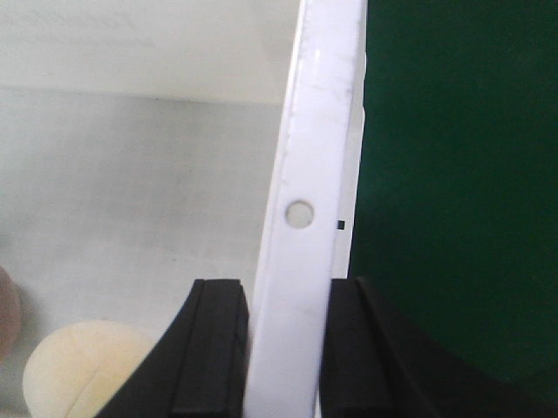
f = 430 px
Camera-wise, the spot at x=81, y=376 or the spot at x=310, y=296, which is closer? Tell me briefly.
=> Going with the spot at x=310, y=296.
Camera-wise, the spot at x=282, y=379 or the spot at x=502, y=95, which is closer? Tell me briefly.
=> Going with the spot at x=282, y=379.
Camera-wise, the spot at x=343, y=40 or the spot at x=436, y=306, which is closer? Tell me briefly.
=> Going with the spot at x=343, y=40.
Are the camera and the spot at x=51, y=340 separated by more than 42 cm? (yes/no)
=> No
